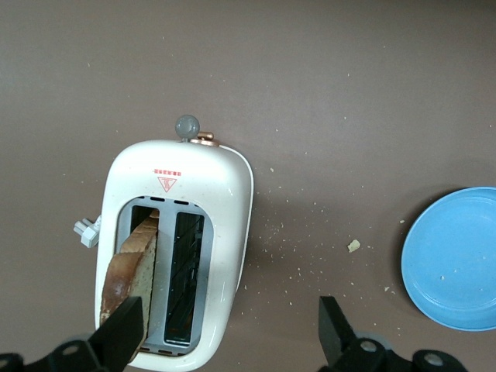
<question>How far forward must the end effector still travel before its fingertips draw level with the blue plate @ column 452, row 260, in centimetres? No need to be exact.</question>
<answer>about 25 cm</answer>
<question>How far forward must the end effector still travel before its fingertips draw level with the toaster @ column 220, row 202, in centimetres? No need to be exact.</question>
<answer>about 10 cm</answer>
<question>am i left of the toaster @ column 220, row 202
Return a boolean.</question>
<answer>false</answer>
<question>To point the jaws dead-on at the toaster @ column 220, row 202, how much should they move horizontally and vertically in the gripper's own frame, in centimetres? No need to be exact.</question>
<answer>left 2 cm, then up 4 cm</answer>
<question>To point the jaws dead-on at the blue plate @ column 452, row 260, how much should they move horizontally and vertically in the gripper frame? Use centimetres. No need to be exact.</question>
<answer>right 29 cm, then down 6 cm</answer>
